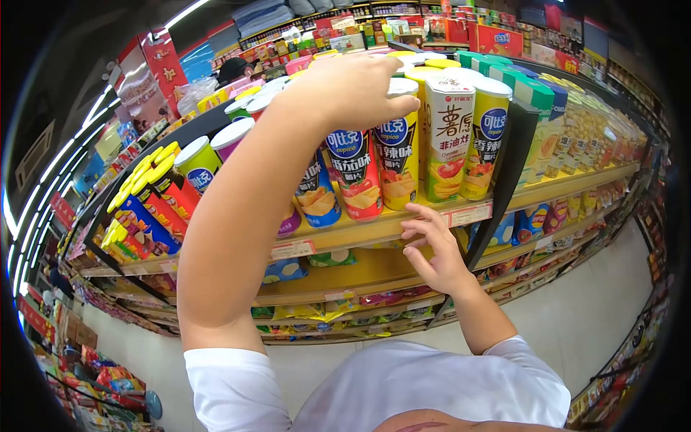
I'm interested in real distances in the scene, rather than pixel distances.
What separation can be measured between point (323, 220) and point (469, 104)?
0.963ft

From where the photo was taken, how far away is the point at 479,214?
367 millimetres

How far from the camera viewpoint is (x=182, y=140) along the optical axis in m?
0.469

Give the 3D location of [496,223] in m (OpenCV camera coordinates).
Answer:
(0.320, 0.012, 0.386)

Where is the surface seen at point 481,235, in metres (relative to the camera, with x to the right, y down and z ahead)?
(0.311, 0.040, 0.433)

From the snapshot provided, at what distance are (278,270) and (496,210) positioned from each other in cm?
57.7

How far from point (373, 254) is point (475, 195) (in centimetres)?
36.3

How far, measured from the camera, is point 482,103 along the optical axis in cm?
22.9

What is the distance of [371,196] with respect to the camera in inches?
13.41

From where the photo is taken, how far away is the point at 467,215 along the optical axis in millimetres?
370

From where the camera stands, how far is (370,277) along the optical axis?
62.3 cm

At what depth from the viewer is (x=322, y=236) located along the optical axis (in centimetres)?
39.7

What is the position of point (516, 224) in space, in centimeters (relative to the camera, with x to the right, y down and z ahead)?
(52.8, 2.1, 52.7)

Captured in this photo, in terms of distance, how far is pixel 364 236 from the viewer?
40.0 centimetres

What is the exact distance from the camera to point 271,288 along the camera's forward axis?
639mm

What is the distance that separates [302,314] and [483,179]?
2.453ft
